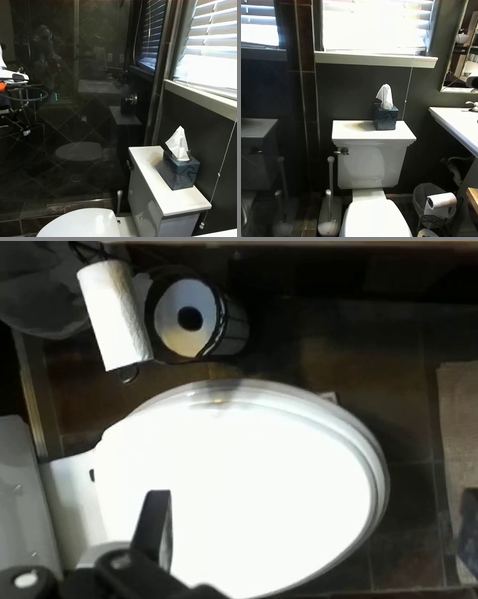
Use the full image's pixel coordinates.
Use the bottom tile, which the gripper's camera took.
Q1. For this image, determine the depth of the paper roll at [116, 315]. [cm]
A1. Maybe 60.4 cm.

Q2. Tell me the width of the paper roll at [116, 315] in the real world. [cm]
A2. Looks like 5.7 cm.

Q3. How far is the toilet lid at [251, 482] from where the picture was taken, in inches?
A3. It's 32.3 in away.

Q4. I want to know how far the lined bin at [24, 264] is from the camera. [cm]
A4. 108.3 cm.

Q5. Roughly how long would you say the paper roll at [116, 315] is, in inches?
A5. It's 4.7 in long.

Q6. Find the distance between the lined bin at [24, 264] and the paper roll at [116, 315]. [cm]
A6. 59.5 cm

